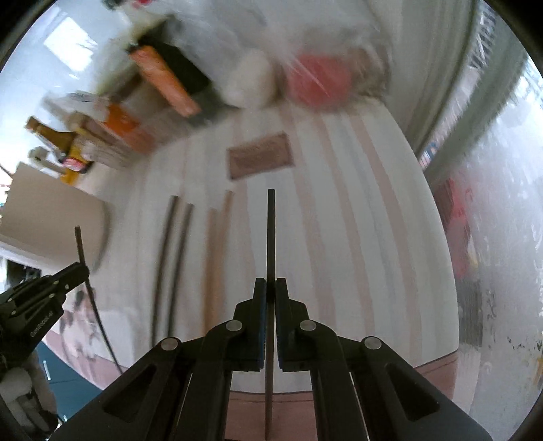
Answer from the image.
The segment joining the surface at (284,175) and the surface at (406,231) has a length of 0.143 m.
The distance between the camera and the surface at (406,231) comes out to 0.176 m.
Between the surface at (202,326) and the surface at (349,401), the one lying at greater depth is the surface at (202,326).
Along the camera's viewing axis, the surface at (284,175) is 0.224 m out.
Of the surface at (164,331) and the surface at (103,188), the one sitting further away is the surface at (103,188).
